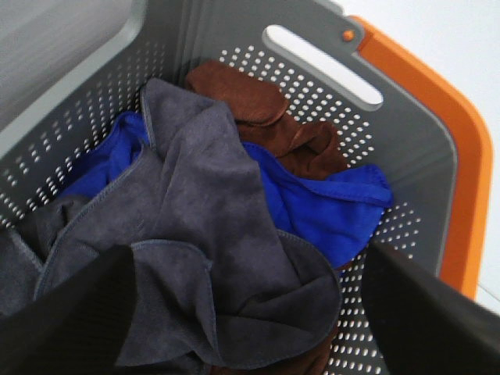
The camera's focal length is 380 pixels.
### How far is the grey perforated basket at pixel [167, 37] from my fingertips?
about 24.4 centimeters

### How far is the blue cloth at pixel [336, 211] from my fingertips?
about 23.4 centimeters

